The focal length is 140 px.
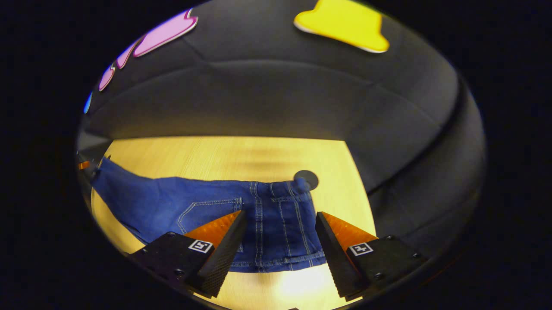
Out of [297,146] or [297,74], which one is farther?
[297,146]

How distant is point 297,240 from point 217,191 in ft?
0.60

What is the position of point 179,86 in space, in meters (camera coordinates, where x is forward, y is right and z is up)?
(0.178, -0.186, 0.155)

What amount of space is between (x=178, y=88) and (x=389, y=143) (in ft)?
1.78

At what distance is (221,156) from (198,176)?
0.271 ft

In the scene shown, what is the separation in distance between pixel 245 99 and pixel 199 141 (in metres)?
0.23

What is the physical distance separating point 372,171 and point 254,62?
0.50 meters

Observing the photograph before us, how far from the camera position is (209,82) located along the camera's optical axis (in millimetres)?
188

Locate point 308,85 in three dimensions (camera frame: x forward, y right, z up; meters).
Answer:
(0.213, 0.057, 0.148)

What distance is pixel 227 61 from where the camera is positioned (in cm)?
15.6

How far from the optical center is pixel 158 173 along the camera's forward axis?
279 mm

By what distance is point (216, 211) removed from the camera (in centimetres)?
22.1

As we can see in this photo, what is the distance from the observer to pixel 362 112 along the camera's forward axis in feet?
0.86

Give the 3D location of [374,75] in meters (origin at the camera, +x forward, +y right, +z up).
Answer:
(0.165, 0.185, 0.177)

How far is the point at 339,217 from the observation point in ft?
0.78

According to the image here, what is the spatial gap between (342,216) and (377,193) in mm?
352

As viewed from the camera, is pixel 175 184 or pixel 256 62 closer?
pixel 256 62

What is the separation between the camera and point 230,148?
0.36 meters

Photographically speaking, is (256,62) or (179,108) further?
(179,108)

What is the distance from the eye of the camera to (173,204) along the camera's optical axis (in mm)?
209

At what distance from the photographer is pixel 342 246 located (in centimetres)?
7.1

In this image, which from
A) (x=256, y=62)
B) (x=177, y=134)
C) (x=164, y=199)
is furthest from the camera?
(x=177, y=134)

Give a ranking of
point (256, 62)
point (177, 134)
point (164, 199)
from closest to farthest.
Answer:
point (256, 62) < point (164, 199) < point (177, 134)
